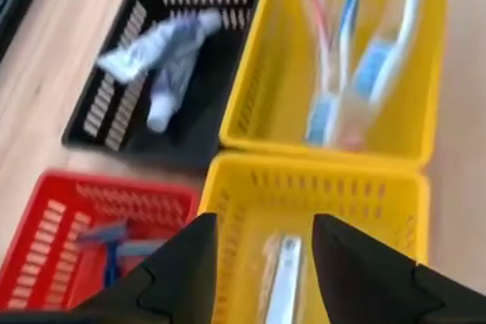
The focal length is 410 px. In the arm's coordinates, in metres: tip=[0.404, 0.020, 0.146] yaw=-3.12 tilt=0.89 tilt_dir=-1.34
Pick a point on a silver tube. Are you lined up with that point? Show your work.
Silver tube: pixel (278, 300)
Spot straight below the gripper: (314, 319)
Offset right in the picture ≈ -0.019 m
Offset up in the picture ≈ 0.010 m
Picture right, in the arm's axes = (cos(yaw), sin(yaw)) = (cos(-3.12), sin(-3.12)) = (-1.000, -0.022)
Picture up, in the arm's axes = (-sin(yaw), cos(yaw)) = (0.022, -1.000)
Move = offset right × picture right + offset up × picture up = -0.019 × (-1.000, -0.022) + 0.010 × (0.022, -1.000) = (0.019, -0.010) m
Goal = tip + move = (0.404, 0.020) + (0.019, -0.010) = (0.423, 0.010) m
Distance to move = √(0.019² + (-0.010)²) = 0.021 m
Lined up (within 0.02 m)? 0.021 ≥ 0.02, so no
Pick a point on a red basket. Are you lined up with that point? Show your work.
Red basket: pixel (96, 243)
Spot straight below the gripper: (314, 319)
Offset right in the picture ≈ -0.142 m
Offset up in the picture ≈ 0.055 m
Picture right, in the arm's axes = (cos(yaw), sin(yaw)) = (cos(-3.12), sin(-3.12)) = (-1.000, -0.022)
Picture up, in the arm's axes = (-sin(yaw), cos(yaw)) = (0.022, -1.000)
Move = offset right × picture right + offset up × picture up = -0.142 × (-1.000, -0.022) + 0.055 × (0.022, -1.000) = (0.143, -0.052) m
Goal = tip + move = (0.404, 0.020) + (0.143, -0.052) = (0.547, -0.032) m
Distance to move = √(0.143² + (-0.052)²) = 0.152 m
Lined up (within 0.02 m)? 0.152 ≥ 0.02, so no
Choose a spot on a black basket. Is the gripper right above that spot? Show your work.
Black basket: pixel (158, 60)
Spot straight below the gripper: (314, 319)
Offset right in the picture ≈ -0.087 m
Offset up in the picture ≈ 0.172 m
Picture right, in the arm's axes = (cos(yaw), sin(yaw)) = (cos(-3.12), sin(-3.12)) = (-1.000, -0.022)
Picture up, in the arm's axes = (-sin(yaw), cos(yaw)) = (0.022, -1.000)
Move = offset right × picture right + offset up × picture up = -0.087 × (-1.000, -0.022) + 0.172 × (0.022, -1.000) = (0.091, -0.170) m
Goal = tip + move = (0.404, 0.020) + (0.091, -0.170) = (0.495, -0.150) m
Distance to move = √(0.091² + (-0.170)²) = 0.193 m
Lined up (within 0.02 m)? 0.193 ≥ 0.02, so no
